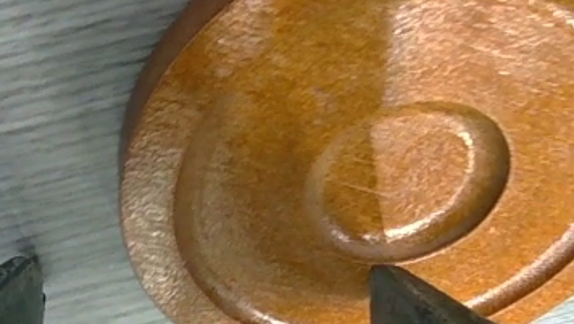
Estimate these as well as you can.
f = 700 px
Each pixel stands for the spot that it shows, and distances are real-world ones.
How distant is pixel <250, 229> from pixel <336, 195>? Reply in plain English. Answer: I get 1.8 cm.
Measure the straight-line distance from pixel <133, 41> to pixel <94, 237>. Reply in plain English. Answer: Looks like 4.6 cm.
Give an estimate of the distance between pixel <507, 36> and pixel <482, 240>. Reply in plain English. Answer: Around 4.8 cm, point to point.
What's the z-distance of pixel <94, 237> from the camera? Reply in plain English. Answer: Somewhere near 14.3 cm.
depth from camera for pixel <250, 229>
Reply in plain English. Answer: About 13.7 cm.
Estimate the distance from the camera to pixel <490, 68>. Reply in plain English. Answer: The depth is 12.5 cm.
Of pixel <133, 41> and pixel <482, 240>, which lies nearer to the camera? Reply in plain English. Answer: Looks like pixel <133, 41>.
